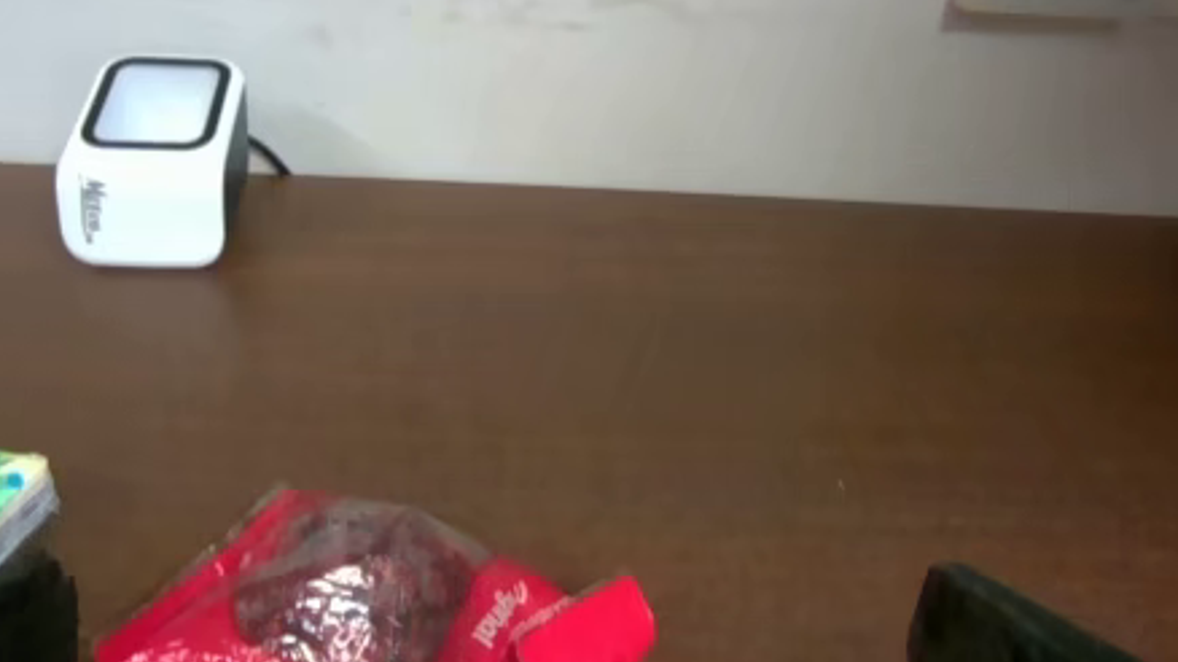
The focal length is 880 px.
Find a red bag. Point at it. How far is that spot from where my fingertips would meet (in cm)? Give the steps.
Where the fingertips would meet: pixel (487, 602), depth ≈ 9.5 cm
Red bag: pixel (321, 657), depth ≈ 24.4 cm
Forward = object depth - fingertip depth = 24.4 - 9.5 = 14.9 cm
Right of the fingertips ≈ -4.7 cm
Down from the fingertips ≈ 7.1 cm
Straight-line distance = √(forward² + right² + down²) = √(14.9² + (-4.7)² + 7.1²) = 17.2 cm
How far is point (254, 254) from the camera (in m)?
0.518
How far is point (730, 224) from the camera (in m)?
0.596
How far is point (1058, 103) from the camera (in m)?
0.602
